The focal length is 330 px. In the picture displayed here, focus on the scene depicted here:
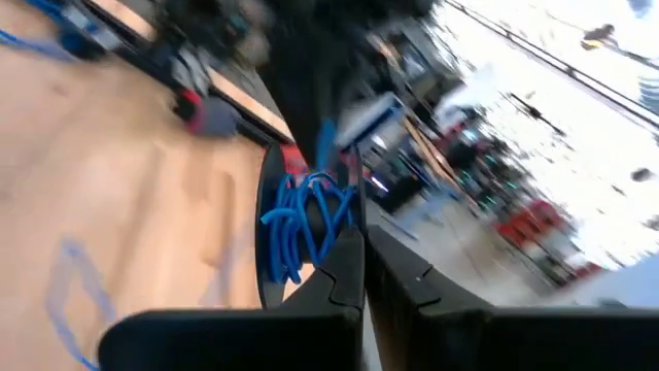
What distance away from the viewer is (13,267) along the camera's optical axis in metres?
0.250

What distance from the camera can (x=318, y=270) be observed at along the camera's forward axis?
7.1cm

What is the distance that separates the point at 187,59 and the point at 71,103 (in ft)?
0.708

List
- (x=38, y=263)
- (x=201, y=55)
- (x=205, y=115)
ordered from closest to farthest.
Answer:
1. (x=38, y=263)
2. (x=205, y=115)
3. (x=201, y=55)

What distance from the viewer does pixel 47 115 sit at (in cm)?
35.3

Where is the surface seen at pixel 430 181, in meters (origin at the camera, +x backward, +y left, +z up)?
(-3.299, -1.021, 0.004)

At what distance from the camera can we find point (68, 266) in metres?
0.277

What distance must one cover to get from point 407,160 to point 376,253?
3.500 m

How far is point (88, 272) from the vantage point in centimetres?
28.5

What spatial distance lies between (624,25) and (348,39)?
3915mm

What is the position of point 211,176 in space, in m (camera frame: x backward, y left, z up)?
(-0.494, 0.175, 0.008)

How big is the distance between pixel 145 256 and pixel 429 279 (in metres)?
0.344

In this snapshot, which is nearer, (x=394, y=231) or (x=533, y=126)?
(x=394, y=231)

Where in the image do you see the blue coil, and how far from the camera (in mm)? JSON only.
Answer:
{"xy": [301, 221], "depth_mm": 124}

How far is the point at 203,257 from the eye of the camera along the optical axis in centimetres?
38.9

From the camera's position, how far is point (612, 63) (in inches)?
130.27

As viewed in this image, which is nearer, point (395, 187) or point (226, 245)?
point (226, 245)

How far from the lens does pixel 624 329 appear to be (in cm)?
3.4
